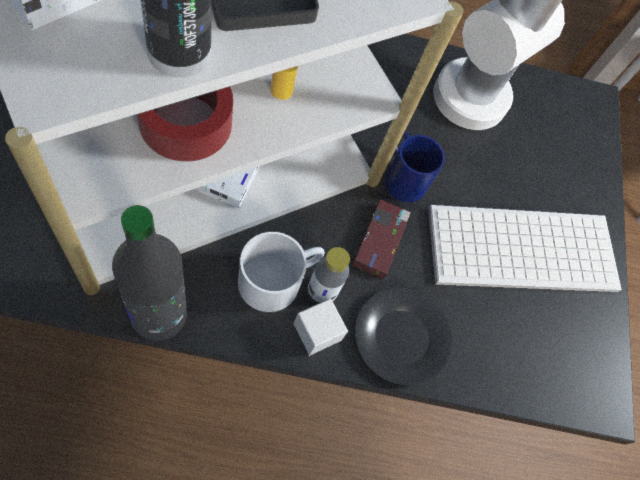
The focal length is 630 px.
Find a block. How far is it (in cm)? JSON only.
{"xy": [320, 326], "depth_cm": 85.3}
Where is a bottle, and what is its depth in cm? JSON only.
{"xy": [149, 277], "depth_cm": 67.6}
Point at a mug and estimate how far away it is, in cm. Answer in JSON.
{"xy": [419, 160], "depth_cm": 101.5}
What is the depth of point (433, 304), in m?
0.933
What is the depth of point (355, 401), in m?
1.773
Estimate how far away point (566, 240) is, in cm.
101.2
